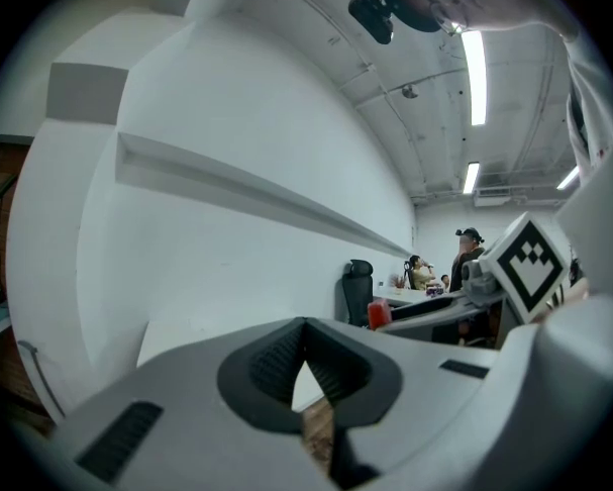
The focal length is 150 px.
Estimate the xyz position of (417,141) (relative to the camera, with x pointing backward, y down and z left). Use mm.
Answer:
(-2011, -1830, -1959)

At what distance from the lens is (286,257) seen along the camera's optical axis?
95.1 centimetres

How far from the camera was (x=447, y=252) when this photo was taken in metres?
3.314

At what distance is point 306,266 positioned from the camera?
1.071 meters

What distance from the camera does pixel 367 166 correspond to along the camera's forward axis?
5.033ft

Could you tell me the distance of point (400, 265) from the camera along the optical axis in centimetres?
299.5

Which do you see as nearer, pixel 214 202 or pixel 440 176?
pixel 214 202

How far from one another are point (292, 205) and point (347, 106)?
1.499m

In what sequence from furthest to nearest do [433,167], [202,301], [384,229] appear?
[433,167] > [384,229] > [202,301]

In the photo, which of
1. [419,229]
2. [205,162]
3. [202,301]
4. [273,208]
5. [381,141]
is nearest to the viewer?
[205,162]

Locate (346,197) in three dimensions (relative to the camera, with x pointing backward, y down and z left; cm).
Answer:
(-118.7, -39.3, -33.0)

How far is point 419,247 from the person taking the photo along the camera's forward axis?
12.969ft

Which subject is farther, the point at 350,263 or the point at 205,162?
the point at 350,263

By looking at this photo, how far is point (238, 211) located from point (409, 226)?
12.367ft

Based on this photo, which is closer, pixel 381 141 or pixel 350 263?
pixel 350 263

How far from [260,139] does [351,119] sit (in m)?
1.369

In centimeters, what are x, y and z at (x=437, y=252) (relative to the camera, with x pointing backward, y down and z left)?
(-353.0, 19.7, -372.8)

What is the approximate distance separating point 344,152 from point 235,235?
1.159 meters

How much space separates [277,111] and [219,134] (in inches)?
16.55

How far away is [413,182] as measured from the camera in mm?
2981

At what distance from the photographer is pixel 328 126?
1.062 metres

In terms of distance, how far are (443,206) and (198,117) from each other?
5.496 meters

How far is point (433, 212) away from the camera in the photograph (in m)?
3.747
